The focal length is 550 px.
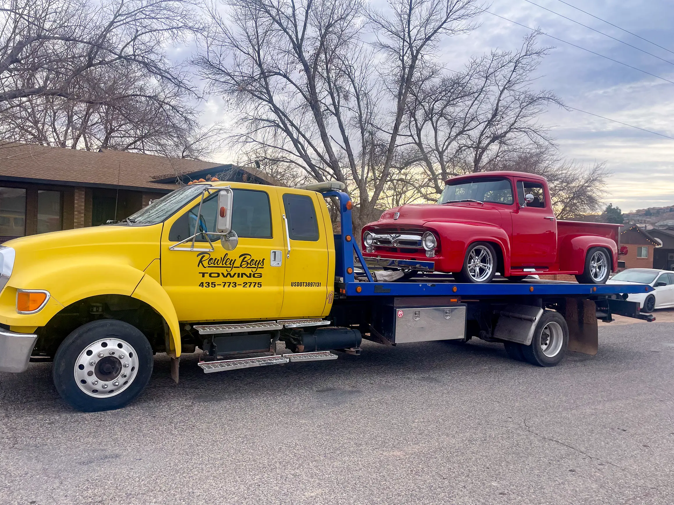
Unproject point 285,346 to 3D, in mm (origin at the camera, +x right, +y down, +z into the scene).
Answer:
(-699, 1289, 7456)

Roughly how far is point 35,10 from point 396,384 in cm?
1218

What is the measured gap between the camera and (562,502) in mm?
3713

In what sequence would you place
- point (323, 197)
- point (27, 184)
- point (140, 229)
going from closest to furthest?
1. point (140, 229)
2. point (323, 197)
3. point (27, 184)

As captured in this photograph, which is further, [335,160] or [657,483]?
[335,160]

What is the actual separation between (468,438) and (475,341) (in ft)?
19.9

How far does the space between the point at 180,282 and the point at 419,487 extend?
313 centimetres

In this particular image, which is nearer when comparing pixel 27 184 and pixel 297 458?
pixel 297 458

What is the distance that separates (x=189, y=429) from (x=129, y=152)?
74.9ft

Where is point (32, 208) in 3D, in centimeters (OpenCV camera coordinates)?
(-1095, -160, 1969)

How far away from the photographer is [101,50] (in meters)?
14.6

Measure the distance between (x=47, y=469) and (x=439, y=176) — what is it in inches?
896

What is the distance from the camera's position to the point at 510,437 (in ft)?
16.2

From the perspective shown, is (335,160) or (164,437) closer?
(164,437)

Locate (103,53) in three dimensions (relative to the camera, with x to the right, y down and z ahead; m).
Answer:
(-6.25, -5.32, 14.67)

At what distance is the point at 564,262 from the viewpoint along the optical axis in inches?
346

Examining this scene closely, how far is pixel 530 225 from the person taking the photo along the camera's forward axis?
8.23m

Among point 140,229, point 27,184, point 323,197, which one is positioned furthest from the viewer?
point 27,184

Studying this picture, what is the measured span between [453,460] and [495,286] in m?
3.61

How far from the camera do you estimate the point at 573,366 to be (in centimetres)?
848

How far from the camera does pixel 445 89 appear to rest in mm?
24540

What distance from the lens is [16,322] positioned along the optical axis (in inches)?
186

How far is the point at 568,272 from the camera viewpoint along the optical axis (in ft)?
28.8
